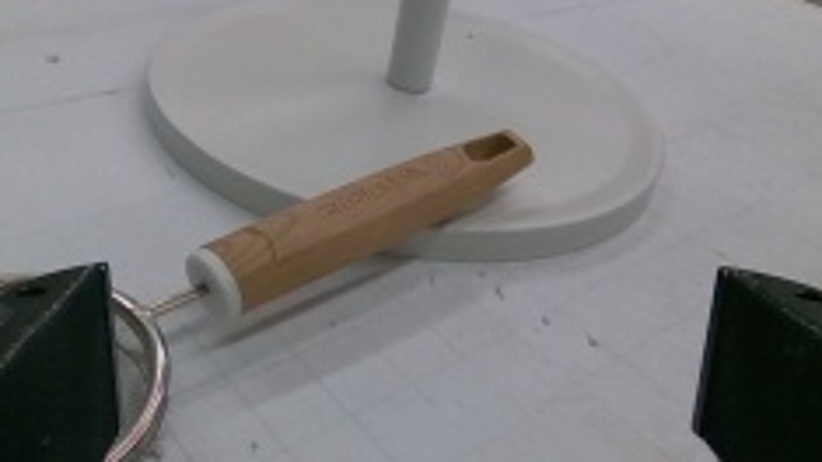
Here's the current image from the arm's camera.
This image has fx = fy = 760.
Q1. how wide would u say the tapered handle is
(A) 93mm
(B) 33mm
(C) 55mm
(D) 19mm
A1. (D)

